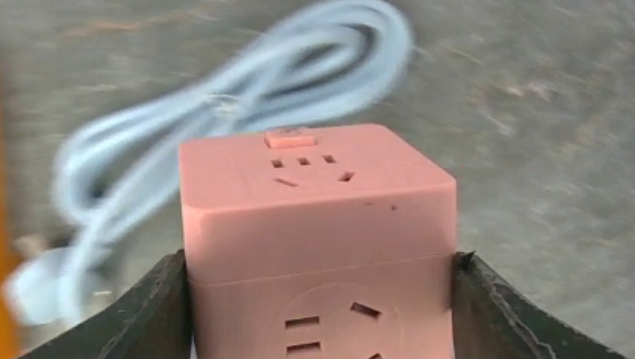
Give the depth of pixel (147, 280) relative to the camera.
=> 0.126 meters.
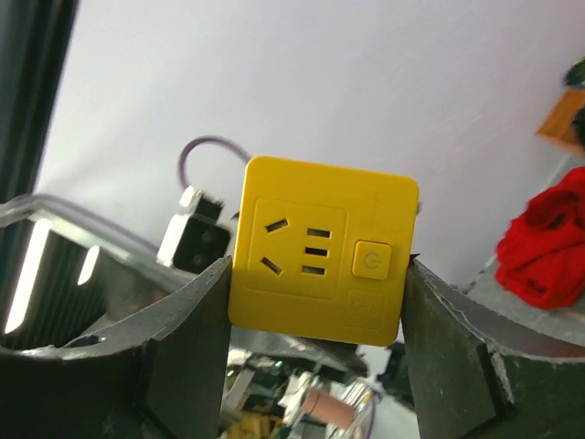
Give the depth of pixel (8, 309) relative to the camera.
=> 2.729 meters.
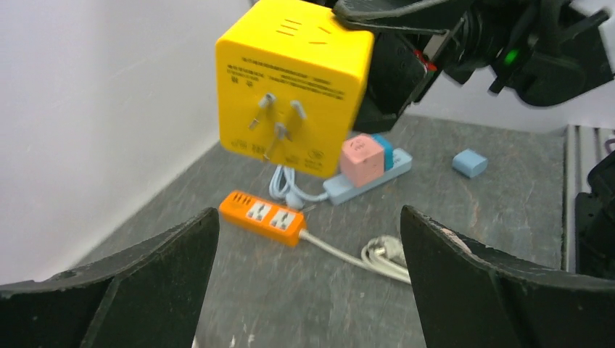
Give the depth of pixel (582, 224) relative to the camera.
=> 0.449 meters.
